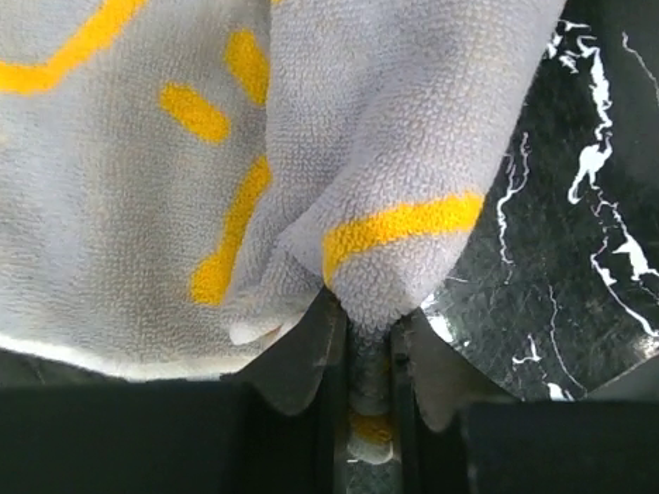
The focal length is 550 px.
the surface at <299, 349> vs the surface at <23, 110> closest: The surface at <299, 349>
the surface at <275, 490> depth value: 56 millimeters
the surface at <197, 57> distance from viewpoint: 151 millimeters
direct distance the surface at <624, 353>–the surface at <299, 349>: 148 millimeters
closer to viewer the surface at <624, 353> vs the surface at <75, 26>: The surface at <75, 26>
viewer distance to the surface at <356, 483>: 190 millimeters
